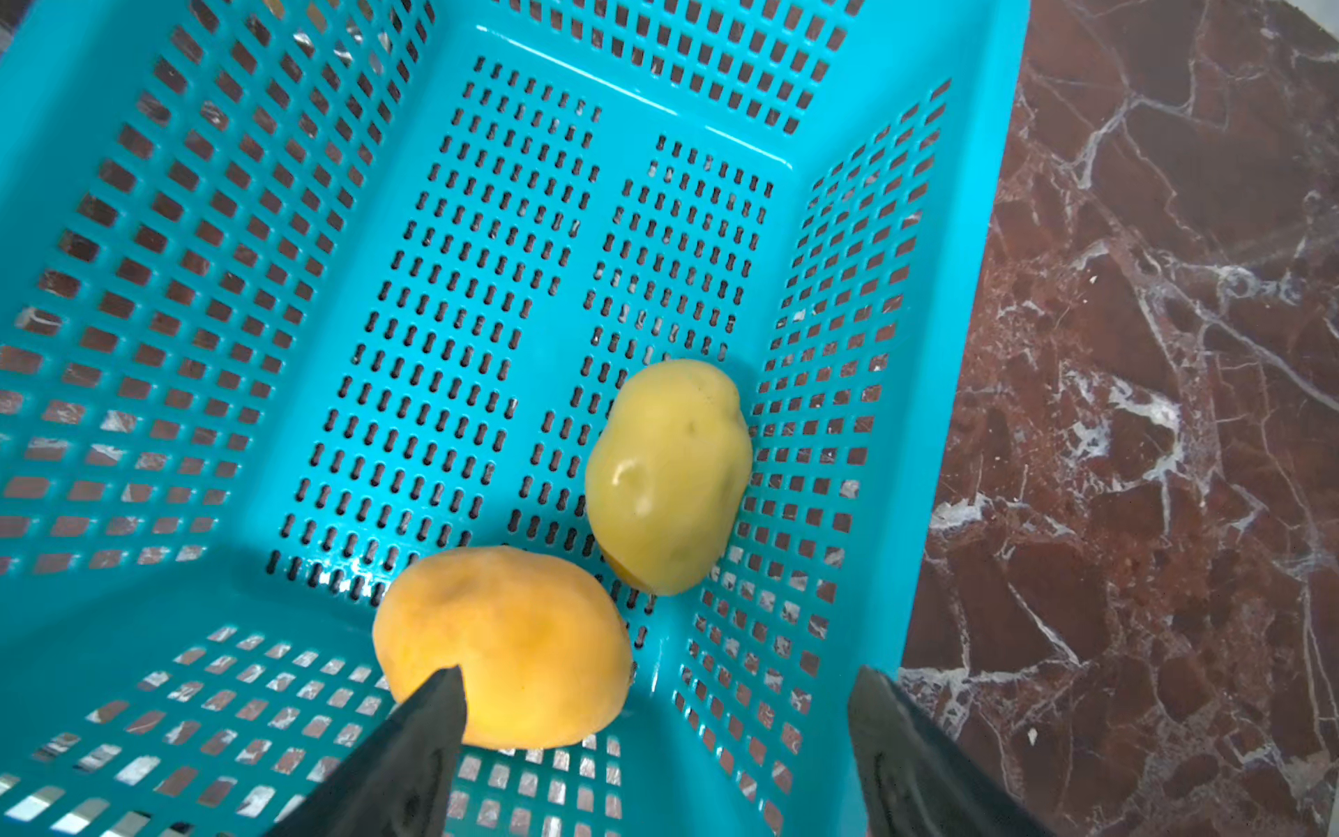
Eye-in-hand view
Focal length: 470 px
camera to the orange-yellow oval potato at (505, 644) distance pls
14.8cm
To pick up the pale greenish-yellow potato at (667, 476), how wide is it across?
6.3cm
